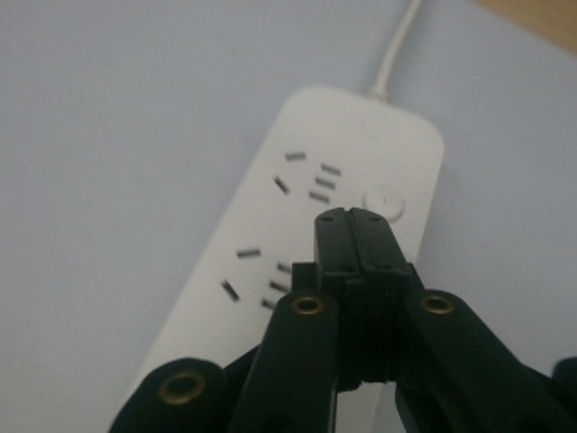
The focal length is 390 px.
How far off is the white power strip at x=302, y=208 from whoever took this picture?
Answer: 136 mm
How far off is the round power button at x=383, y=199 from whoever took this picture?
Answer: 138 mm
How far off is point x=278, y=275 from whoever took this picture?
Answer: 125 mm
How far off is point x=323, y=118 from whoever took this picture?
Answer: 155 mm
